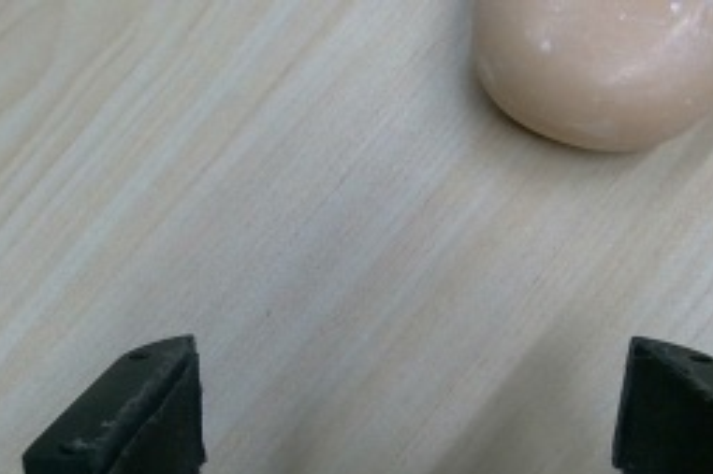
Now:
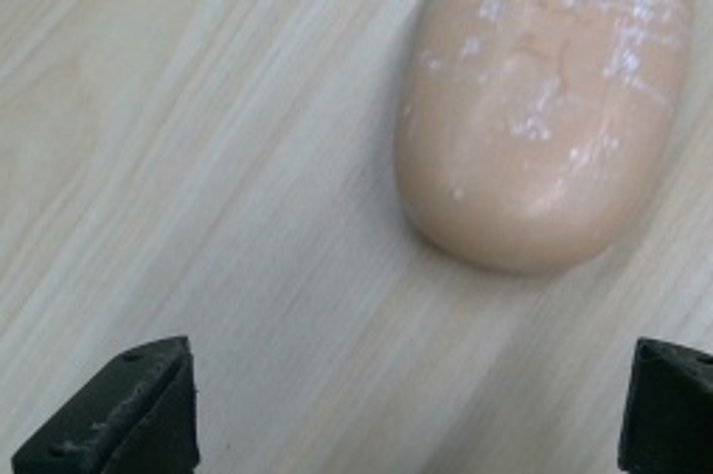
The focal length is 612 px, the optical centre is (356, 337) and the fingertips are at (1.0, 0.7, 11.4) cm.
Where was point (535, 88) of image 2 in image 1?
out of view
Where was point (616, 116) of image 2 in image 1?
out of view
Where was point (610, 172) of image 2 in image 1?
[712, 31]
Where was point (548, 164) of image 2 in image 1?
[647, 17]
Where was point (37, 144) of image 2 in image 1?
out of view
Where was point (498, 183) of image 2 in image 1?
[590, 35]
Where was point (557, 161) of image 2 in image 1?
[656, 14]
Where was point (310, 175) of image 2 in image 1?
[377, 44]
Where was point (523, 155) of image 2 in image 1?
[620, 6]
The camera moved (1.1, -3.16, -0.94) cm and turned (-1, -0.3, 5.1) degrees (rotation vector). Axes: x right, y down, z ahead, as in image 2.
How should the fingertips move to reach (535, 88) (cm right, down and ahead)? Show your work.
Same point in image 1: out of view, so can't triangulate
Depth by eye ≈ 12.2 cm
Right of the camera = (x - centre x) × depth / focal length = (535 - 356) × 12.2 / 612 = 3.6 cm
Down from the camera = (y - centre y) × depth / focal length = (88 - 337) × 12.2 / 612 = -5.0 cm
From the fingertips = (right, down, depth) - fingertips = (3.6, -5.0, 12.2) - (1.0, 0.7, 11.4) = (2.6, -5.7, 0.8) cm
Is that point where the fingertips would close? no
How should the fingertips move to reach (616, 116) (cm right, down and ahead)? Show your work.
Same point in image 1: out of view, so can't triangulate
Depth by eye ≈ 12.0 cm
Right of the camera = (x - centre x) × depth / focal length = (616 - 356) × 12.0 / 612 = 5.1 cm
Down from the camera = (y - centre y) × depth / focal length = (116 - 337) × 12.0 / 612 = -4.3 cm
From the fingertips = (right, down, depth) - fingertips = (5.1, -4.3, 12.0) - (1.0, 0.7, 11.4) = (4.1, -5.0, 0.6) cm
Is that point where the fingertips would close? no
